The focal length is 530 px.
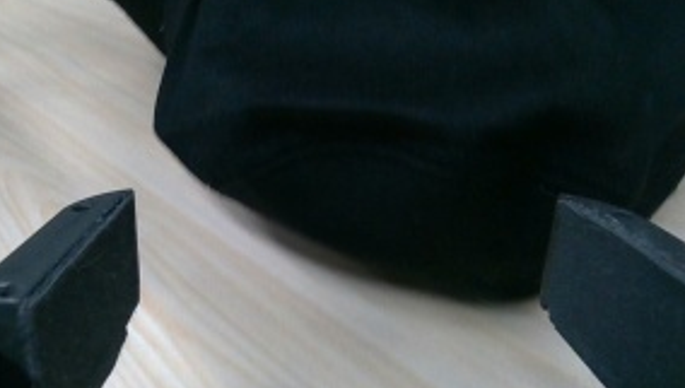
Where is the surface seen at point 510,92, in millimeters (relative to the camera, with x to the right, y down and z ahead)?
(41, -25, 134)

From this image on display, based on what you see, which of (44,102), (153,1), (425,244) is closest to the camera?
(425,244)

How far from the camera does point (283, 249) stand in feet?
0.659

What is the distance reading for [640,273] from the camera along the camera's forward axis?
0.077 m

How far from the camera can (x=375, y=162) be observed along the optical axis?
146 millimetres

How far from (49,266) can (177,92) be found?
0.402 ft

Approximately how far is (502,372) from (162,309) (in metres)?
0.114

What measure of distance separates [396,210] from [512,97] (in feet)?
0.139

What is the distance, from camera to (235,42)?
0.155 m

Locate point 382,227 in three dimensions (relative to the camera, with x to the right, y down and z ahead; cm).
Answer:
(1.1, 1.0, 15.5)

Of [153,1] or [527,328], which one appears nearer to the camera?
[527,328]

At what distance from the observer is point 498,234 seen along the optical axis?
0.509 feet

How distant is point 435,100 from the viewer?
0.136 metres

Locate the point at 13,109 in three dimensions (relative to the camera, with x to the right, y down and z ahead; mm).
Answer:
(-203, -52, 302)

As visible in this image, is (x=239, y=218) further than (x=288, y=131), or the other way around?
(x=239, y=218)

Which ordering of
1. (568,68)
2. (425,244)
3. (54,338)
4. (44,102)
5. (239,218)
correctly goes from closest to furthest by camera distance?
(54,338), (568,68), (425,244), (239,218), (44,102)

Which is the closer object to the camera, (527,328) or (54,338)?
(54,338)

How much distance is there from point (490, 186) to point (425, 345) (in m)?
0.056

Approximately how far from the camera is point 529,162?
14.0 centimetres

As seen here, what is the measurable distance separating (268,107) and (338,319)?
0.074 meters

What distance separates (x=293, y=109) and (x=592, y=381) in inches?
4.44

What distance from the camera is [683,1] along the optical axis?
0.159 m

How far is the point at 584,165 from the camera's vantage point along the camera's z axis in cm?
14.4
